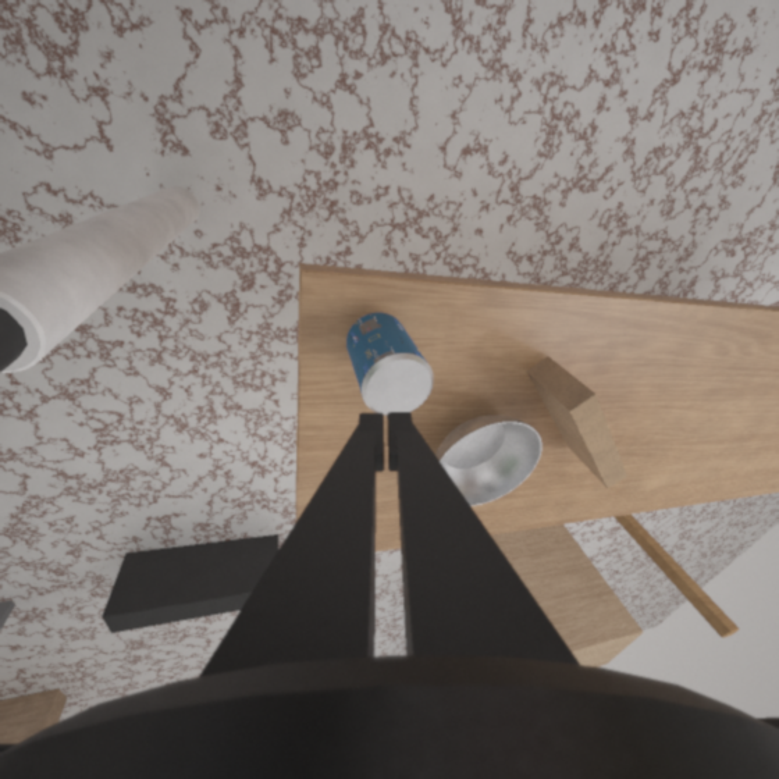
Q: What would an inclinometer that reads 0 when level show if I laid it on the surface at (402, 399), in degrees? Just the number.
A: 0
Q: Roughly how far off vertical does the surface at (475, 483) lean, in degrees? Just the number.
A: 37
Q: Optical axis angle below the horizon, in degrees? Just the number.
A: 53
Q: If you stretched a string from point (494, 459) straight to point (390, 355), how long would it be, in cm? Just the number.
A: 36.7
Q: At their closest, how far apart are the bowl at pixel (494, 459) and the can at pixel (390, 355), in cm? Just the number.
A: 13.6
